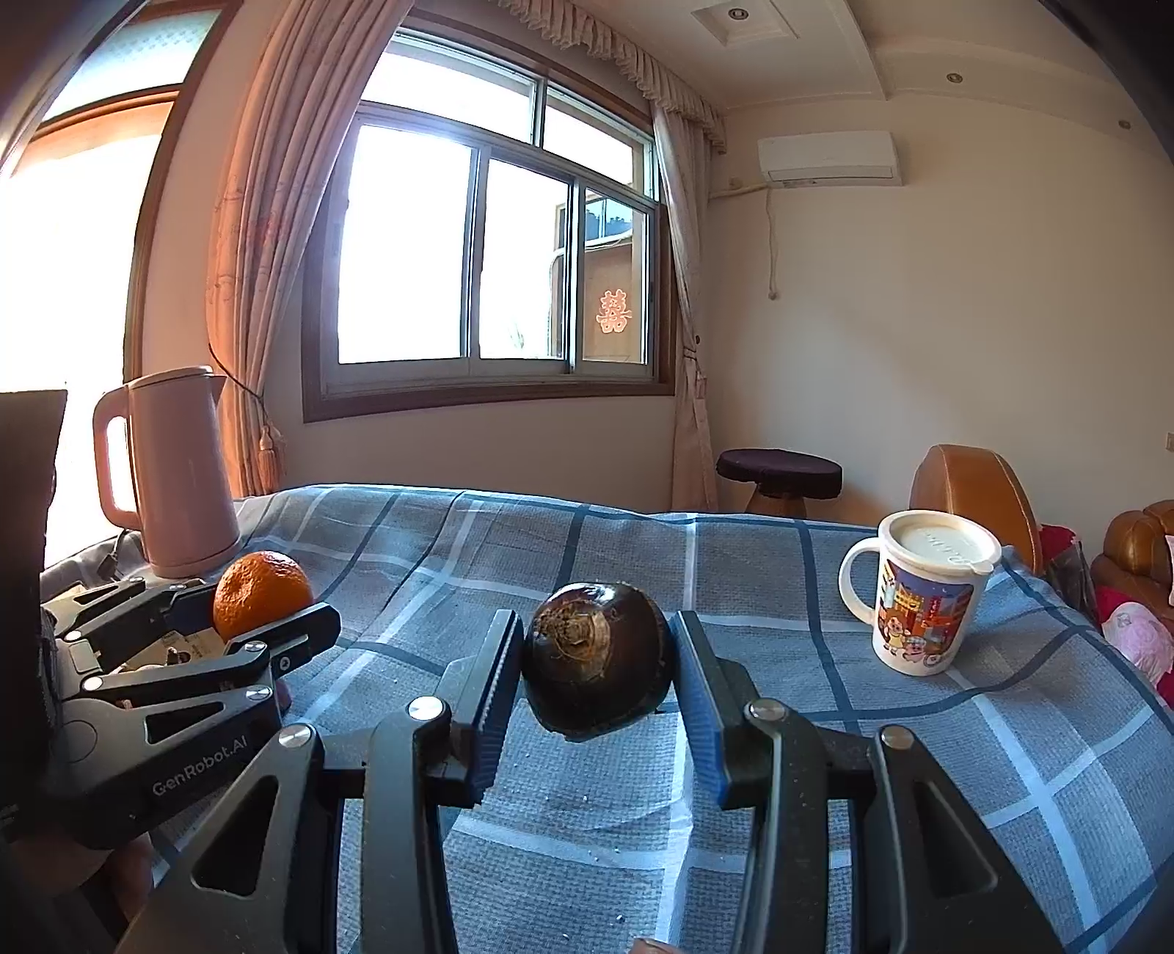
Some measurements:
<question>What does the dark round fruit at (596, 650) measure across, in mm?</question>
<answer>38 mm</answer>
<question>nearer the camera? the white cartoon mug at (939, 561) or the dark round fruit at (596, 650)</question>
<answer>the dark round fruit</answer>
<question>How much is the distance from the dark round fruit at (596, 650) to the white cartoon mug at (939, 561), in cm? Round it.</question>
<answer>24 cm</answer>
